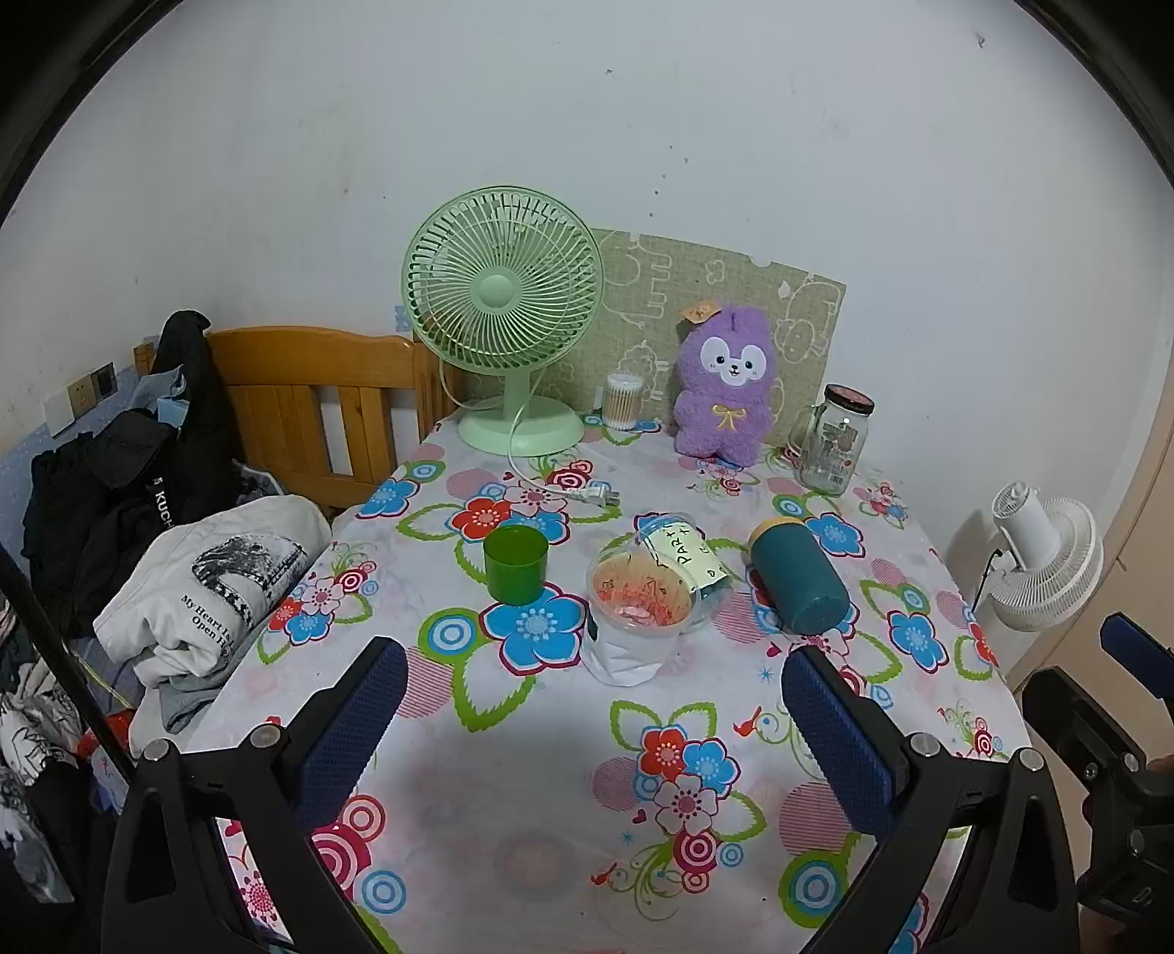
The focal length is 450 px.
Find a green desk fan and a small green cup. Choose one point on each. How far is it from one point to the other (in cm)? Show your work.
Green desk fan: at (505, 323), depth ≈ 43.7 cm
Small green cup: at (516, 563), depth ≈ 36.7 cm
Offset across the image ≈ 24.1 cm
Depth offset = 43.7 - 36.7 = 7.0 cm
Straight-line distance = sqrt(offset across the image^2 + depth offset^2) = sqrt(24.1^2 + 7.0^2) = 25.1 cm
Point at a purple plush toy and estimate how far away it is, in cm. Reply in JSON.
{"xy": [723, 386], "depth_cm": 56.3}
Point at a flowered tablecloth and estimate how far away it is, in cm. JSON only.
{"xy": [557, 742], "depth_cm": 26.7}
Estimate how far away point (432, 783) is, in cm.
23.0
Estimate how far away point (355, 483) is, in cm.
80.4
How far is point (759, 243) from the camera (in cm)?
52.9
